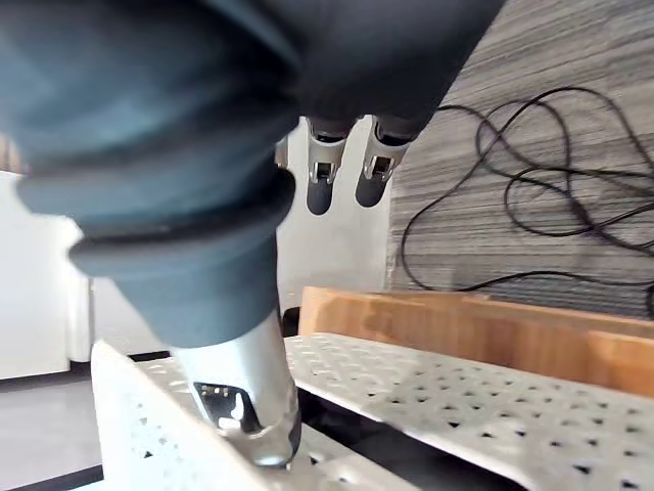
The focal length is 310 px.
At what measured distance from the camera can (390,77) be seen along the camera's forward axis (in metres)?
0.066

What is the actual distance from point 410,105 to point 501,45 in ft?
2.095

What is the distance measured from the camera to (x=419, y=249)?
64.2 centimetres

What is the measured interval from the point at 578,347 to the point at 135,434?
23.5 centimetres

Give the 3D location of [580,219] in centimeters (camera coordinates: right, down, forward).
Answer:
(38.1, -5.5, 44.6)

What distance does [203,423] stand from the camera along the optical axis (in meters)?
0.081

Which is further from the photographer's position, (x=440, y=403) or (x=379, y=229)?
(x=379, y=229)

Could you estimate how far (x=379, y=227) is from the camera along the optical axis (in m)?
0.685

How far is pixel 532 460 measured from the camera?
0.097 meters

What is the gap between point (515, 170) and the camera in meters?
0.511

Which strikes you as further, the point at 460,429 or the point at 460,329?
the point at 460,329

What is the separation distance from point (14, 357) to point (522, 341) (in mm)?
422

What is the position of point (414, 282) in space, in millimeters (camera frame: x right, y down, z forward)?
(202, 54, 650)

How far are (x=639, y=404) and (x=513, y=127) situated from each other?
52.0 centimetres

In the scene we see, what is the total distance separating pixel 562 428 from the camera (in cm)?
11.3

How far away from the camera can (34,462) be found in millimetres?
263

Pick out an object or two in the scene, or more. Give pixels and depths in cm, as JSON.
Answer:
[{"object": "wooden table", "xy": [491, 327], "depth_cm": 20.0}]

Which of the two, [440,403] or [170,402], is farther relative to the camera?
[440,403]
